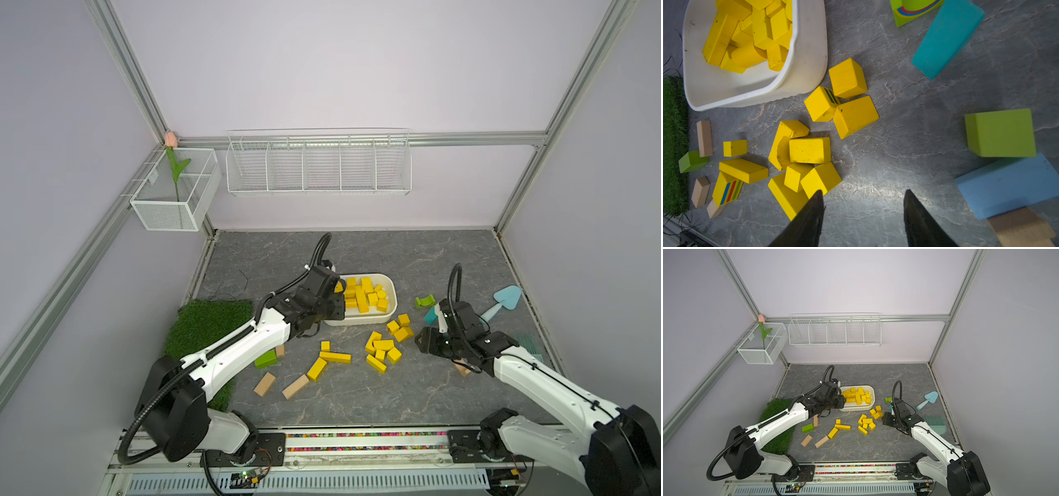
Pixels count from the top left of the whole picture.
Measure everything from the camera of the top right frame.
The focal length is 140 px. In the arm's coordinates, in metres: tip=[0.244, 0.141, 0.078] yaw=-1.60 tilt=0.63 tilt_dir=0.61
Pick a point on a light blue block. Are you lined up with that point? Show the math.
Light blue block: at (1005, 183)
Going straight down, the gripper lands at: (886, 169)
Gap right in the image: about 0.096 m
Gap up in the image: about 0.007 m (measured parallel to the ground, though from here the point appears below the landing spot)
Image right, in the arm's axes = (cos(yaw), sin(yaw)) = (cos(-1.60), sin(-1.60)) = (-0.029, -1.000)
Image up, in the arm's axes = (-sin(yaw), cos(yaw)) = (1.000, -0.029)
Move = gap right * image right + gap up * image up = 0.096 * (-0.029, -1.000) + 0.007 * (1.000, -0.029) = (0.004, -0.096) m
Target = tip + move = (0.244, 0.141) + (0.004, -0.096) = (0.248, 0.045) m
Length of the move = sqrt(0.004^2 + (-0.096)^2) = 0.096 m
Lined up (within 0.02 m)? 0.096 >= 0.02, so no
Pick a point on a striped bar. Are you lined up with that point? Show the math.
Striped bar: at (727, 190)
Going straight down, the gripper lands at: (886, 169)
Gap right in the image: about -0.284 m
Gap up in the image: about -0.065 m
Image right, in the arm's axes = (cos(yaw), sin(yaw)) = (cos(-1.60), sin(-1.60)) = (-0.029, -1.000)
Image up, in the arm's axes = (-sin(yaw), cos(yaw)) = (1.000, -0.029)
Move = gap right * image right + gap up * image up = -0.284 * (-0.029, -1.000) + (-0.065) * (1.000, -0.029) = (-0.057, 0.286) m
Target = tip + move = (0.244, 0.141) + (-0.057, 0.286) = (0.187, 0.427) m
Length of the move = sqrt((-0.057)^2 + 0.286^2) = 0.292 m
Lined up (within 0.02 m)? 0.292 >= 0.02, so no
